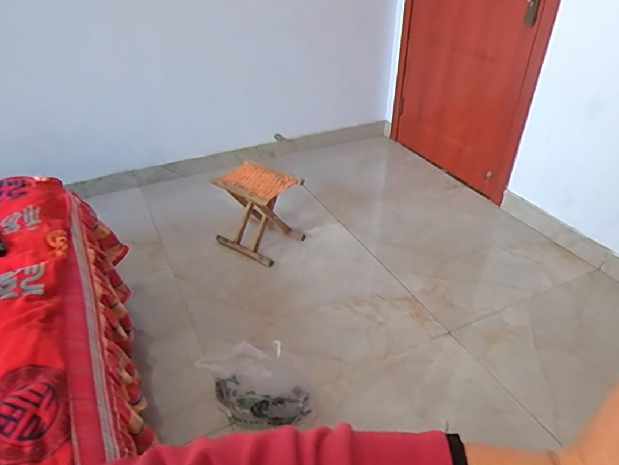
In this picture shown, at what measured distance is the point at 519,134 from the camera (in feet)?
6.225

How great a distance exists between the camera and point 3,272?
3.260 ft

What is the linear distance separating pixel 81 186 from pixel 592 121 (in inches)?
83.94

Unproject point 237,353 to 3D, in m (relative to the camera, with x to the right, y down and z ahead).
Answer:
(-0.192, 0.321, 1.204)

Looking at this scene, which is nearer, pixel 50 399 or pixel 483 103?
pixel 50 399

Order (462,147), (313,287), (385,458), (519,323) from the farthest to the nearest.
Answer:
(462,147)
(313,287)
(519,323)
(385,458)

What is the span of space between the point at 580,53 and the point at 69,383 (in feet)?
6.112

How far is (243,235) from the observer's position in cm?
182.2

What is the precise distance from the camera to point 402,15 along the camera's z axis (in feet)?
7.476

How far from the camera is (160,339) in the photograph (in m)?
1.453

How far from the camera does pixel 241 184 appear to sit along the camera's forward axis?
166.7cm

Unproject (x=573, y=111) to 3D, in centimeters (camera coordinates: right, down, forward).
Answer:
(101.0, -46.3, 172.5)

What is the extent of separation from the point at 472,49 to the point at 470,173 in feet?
1.805

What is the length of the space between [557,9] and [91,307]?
1791mm

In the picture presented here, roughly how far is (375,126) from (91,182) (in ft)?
4.899

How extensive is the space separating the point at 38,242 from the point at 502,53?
1794 millimetres

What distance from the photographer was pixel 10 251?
1015 millimetres

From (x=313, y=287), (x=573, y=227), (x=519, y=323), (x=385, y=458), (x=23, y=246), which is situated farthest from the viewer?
(x=573, y=227)

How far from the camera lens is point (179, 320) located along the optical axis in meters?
1.456

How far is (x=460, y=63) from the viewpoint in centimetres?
206.1

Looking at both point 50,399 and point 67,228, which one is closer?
point 50,399

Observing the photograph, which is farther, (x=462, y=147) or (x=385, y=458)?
(x=462, y=147)

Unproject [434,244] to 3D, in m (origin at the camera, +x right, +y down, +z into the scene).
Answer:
(0.503, 0.047, 1.816)
